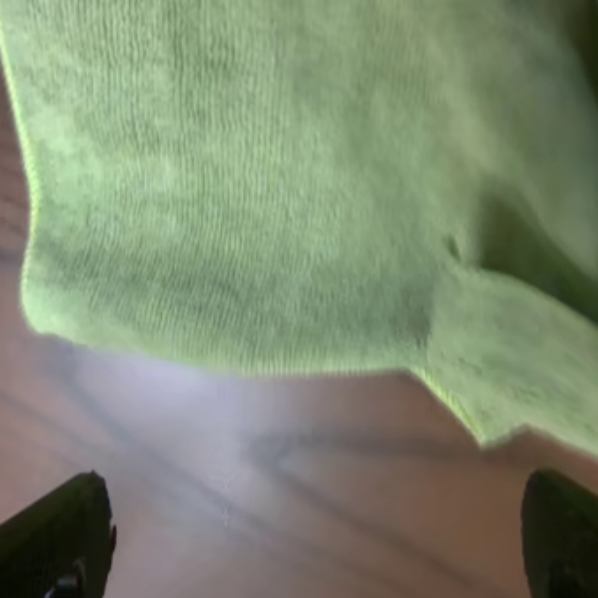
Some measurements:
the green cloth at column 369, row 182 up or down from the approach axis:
up
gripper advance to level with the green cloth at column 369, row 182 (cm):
11.1
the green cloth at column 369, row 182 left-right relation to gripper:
right
